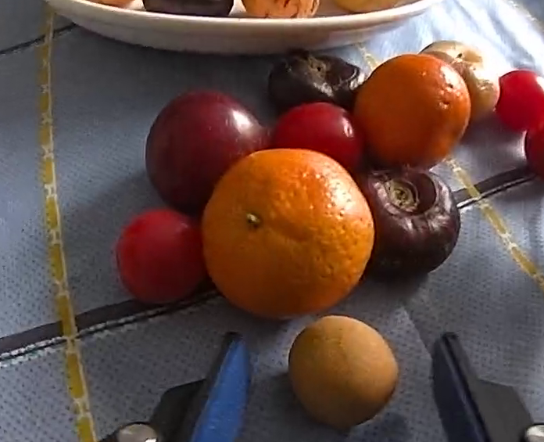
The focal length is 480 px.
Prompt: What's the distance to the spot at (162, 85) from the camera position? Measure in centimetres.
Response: 20.4 centimetres.

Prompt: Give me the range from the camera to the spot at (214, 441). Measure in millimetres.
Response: 85 millimetres.

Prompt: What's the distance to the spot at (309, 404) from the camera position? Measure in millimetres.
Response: 115 millimetres.

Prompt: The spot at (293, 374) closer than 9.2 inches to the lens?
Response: Yes.

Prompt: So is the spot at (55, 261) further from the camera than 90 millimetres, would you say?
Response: Yes.

